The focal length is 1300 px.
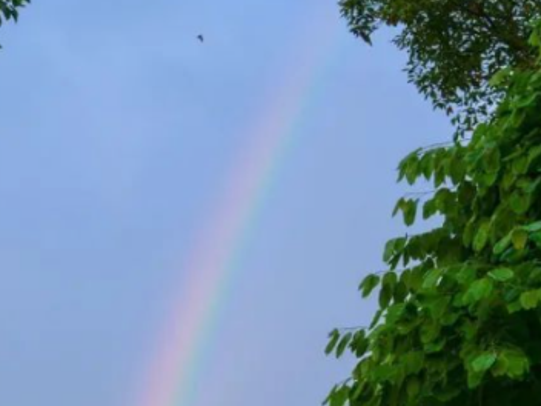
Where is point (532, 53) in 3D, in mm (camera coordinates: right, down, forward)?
(3940, -2254, 19629)

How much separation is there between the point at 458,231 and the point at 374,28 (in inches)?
514

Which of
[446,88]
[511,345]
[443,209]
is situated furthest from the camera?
[446,88]

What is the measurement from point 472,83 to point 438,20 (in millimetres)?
1228

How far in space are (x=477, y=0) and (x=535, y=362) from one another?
1371cm

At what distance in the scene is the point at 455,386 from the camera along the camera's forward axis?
6.90 metres

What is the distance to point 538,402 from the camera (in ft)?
23.2

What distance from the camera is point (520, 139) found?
24.7 feet

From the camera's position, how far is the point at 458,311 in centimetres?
684

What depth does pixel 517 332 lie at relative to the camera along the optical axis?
673cm

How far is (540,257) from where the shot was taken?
6.84 metres

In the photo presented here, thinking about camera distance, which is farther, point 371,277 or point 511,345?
point 371,277

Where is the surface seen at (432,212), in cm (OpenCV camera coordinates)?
(97, 6, 779)

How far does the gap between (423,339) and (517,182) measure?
109cm

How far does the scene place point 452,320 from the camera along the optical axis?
6.71 meters

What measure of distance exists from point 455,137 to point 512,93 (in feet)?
1.79

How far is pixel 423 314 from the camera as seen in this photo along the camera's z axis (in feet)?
23.0

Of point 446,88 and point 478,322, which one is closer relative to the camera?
point 478,322

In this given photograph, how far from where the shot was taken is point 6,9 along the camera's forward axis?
49.5 ft

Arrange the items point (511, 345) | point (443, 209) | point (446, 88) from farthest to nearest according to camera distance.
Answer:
point (446, 88), point (443, 209), point (511, 345)

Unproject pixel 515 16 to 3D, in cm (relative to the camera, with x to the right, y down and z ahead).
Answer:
(377, -287, 2005)

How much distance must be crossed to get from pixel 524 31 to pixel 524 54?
45 centimetres
